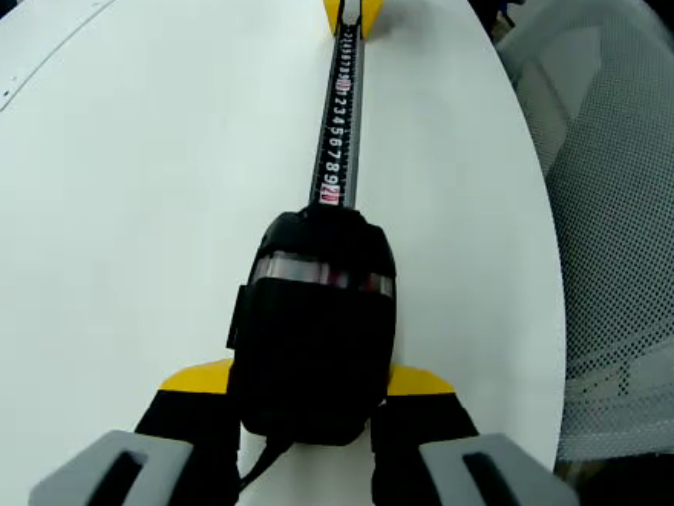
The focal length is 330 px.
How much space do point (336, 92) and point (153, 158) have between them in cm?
14.6

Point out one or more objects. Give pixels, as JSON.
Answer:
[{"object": "white mesh chair", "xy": [656, 197]}]

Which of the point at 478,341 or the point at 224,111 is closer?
the point at 478,341

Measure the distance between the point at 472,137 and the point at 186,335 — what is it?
0.806ft

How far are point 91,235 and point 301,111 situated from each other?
0.173m

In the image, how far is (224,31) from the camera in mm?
266

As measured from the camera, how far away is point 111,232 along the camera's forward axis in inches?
6.57

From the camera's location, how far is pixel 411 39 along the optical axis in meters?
0.292

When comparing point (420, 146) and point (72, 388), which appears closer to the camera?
point (72, 388)

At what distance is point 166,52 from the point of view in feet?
0.802

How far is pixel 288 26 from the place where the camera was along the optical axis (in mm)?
277

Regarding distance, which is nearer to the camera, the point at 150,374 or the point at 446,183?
the point at 150,374

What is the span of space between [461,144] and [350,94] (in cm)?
9.6

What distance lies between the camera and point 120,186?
0.592 ft

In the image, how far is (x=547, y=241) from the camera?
0.204 metres

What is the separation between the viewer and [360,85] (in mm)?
240

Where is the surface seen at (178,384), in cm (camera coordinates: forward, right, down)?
(8.9, -4.9, 4.3)

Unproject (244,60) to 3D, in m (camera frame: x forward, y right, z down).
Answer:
(0.245, -0.082, -0.171)
